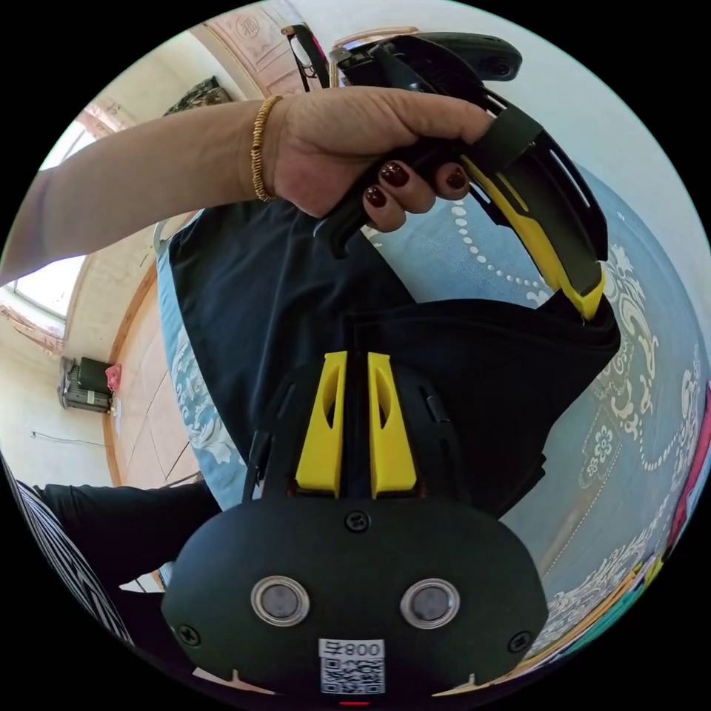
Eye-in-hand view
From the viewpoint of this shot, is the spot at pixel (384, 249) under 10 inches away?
Yes
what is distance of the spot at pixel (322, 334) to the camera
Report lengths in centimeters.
About 15.8 centimeters
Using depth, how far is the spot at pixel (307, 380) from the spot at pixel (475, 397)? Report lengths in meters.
About 0.107 meters
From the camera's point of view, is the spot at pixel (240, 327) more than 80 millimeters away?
Yes
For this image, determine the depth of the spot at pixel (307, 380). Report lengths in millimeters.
About 95 millimeters
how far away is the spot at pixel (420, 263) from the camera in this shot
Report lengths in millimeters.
About 159 millimeters
